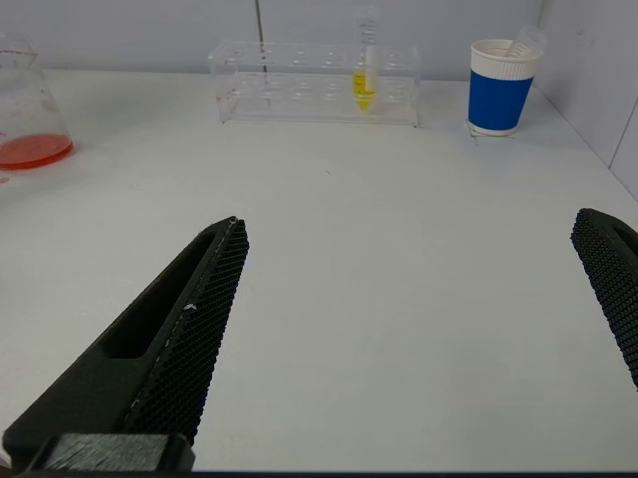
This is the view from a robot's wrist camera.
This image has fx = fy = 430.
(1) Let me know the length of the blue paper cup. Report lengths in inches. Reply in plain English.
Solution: Along its longest axis, the blue paper cup measures 4 in.
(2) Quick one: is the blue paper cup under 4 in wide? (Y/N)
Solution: Y.
